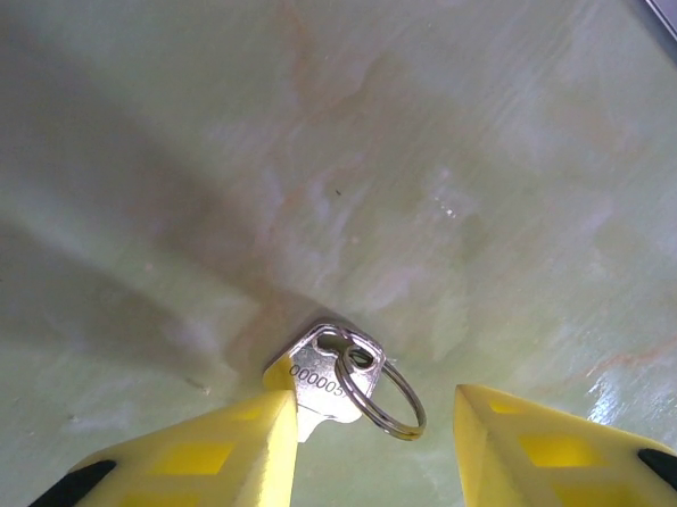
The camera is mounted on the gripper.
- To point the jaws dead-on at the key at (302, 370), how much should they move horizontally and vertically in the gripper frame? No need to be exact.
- 16 mm left / 6 mm up
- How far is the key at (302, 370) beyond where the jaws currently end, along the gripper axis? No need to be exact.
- about 5 mm
